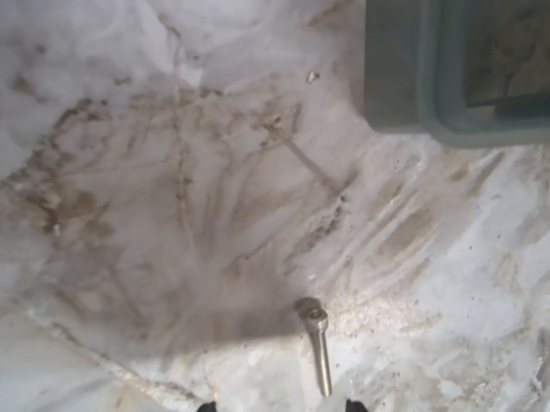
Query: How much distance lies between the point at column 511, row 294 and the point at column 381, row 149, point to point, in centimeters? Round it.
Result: 8 centimeters
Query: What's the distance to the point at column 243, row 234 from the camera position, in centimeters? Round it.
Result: 11 centimeters
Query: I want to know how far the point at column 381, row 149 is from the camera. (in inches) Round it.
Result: 4 inches
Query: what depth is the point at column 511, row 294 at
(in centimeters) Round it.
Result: 12 centimeters
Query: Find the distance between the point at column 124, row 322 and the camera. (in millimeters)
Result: 109 millimeters
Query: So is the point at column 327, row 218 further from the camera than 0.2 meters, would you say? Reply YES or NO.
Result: NO
